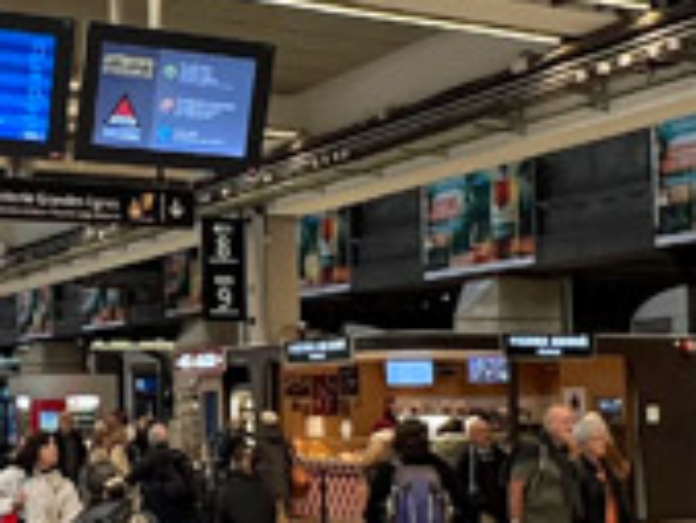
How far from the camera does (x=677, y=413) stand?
18.3 meters

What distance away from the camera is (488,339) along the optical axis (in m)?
17.1

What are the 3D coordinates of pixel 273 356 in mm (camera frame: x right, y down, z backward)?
(-968, 1151, -16693)

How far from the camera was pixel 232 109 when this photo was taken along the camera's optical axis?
325 inches

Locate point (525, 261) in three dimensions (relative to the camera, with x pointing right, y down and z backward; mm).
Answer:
(2094, 29, -18029)

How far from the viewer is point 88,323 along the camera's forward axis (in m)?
28.7

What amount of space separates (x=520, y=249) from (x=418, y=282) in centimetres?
223

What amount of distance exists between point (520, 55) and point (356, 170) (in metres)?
2.44

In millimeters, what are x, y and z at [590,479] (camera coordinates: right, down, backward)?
(1338, 1268, -8244)

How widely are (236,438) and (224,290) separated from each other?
9.77 m

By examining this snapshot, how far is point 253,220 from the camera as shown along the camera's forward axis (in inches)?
657

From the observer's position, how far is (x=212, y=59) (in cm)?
812

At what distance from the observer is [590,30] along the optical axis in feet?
35.8

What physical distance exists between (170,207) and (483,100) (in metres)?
4.01

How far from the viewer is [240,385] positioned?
1782 centimetres

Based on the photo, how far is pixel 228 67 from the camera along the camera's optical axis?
8204 millimetres
